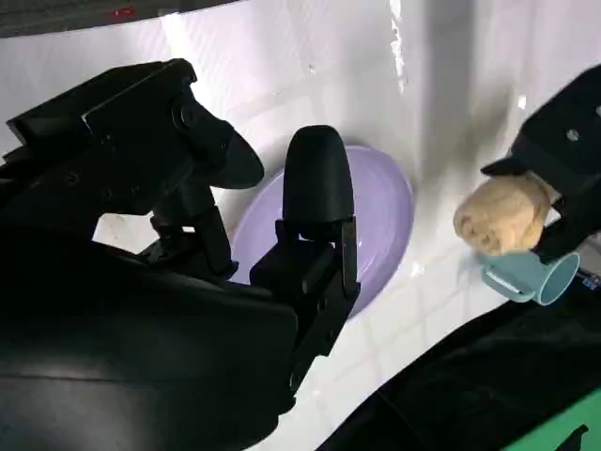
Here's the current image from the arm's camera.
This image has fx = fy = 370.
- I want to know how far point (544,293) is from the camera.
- 44.3 centimetres.
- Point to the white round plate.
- Not found.
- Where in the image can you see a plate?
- (384,215)
